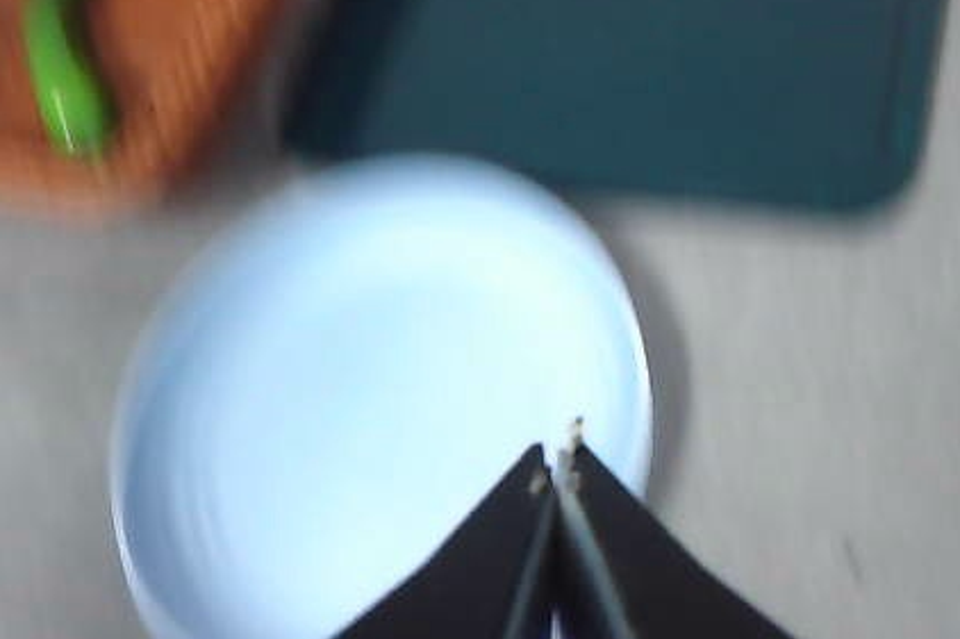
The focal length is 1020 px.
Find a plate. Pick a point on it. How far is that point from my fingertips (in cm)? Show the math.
Where the fingertips would meet: at (565, 518), depth ≈ 12.3 cm
Plate: at (415, 319), depth ≈ 40.0 cm
Ahead = object depth - fingertip depth = 40.0 - 12.3 = 27.7 cm
Right of the fingertips ≈ -5.7 cm
Down from the fingertips ≈ -1.1 cm
Straight-line distance = √(ahead² + right² + down²) = √(27.7² + (-5.7)² + (-1.1)²) = 28.3 cm
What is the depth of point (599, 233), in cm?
39.5
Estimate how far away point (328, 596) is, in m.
0.362
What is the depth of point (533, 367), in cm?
37.8
